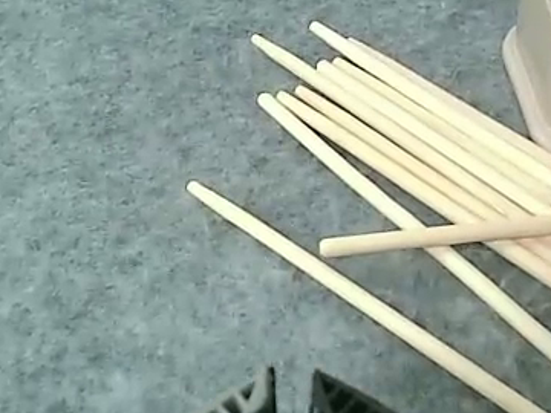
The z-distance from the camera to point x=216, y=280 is 21 centimeters.
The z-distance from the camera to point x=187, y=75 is 26 centimeters.
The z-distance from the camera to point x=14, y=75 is 27 centimeters.
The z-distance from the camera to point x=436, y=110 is 22 centimeters.
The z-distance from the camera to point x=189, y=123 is 24 centimeters.
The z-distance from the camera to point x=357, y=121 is 23 centimeters.
